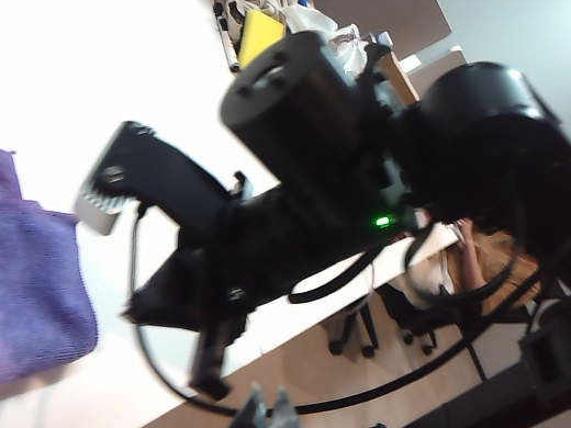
**Question:** In three-dimensional space, how far apart are the point at (x=507, y=381) and the point at (x=559, y=351)? Answer in a sentence.
**Answer:** The distance is about 61 mm.

**Question:** Could you estimate how far the point at (x=308, y=206) is from the camera? Tell me briefly.
**Answer:** Depth: 248 mm.

**Question:** From the camera's point of view, how much farther is the point at (x=448, y=3) than the point at (x=507, y=381)? Tell me briefly.
**Answer:** Just about 3199 mm.

**Question:** the depth at the point at (x=224, y=147)? Tell me briefly.
**Answer:** Roughly 746 mm from the viewpoint.

